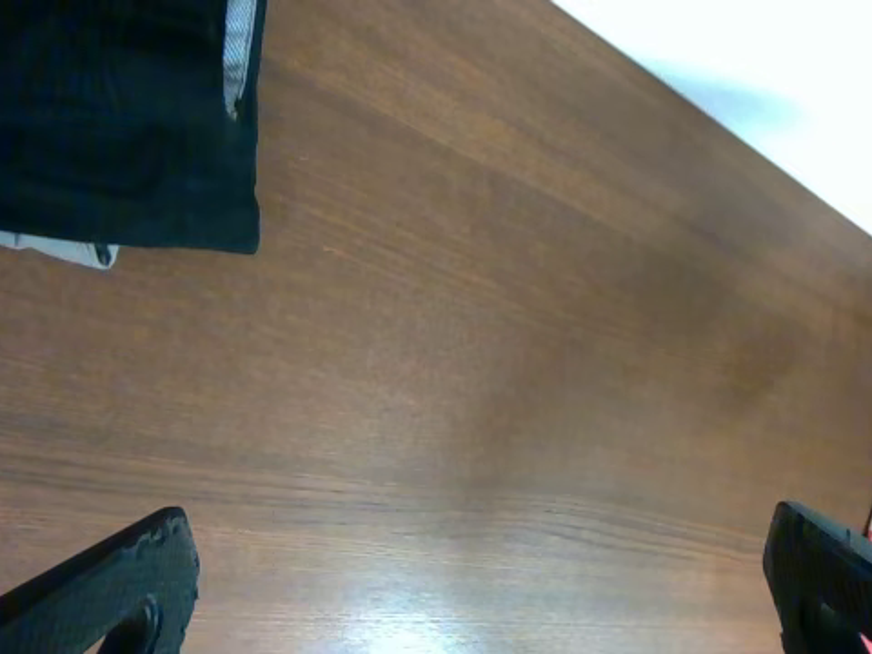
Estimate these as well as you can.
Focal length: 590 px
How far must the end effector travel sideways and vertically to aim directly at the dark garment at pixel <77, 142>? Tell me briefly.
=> 0.192 m to the left and 0.030 m up.
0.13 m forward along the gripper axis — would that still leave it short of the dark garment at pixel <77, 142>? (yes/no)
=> Yes
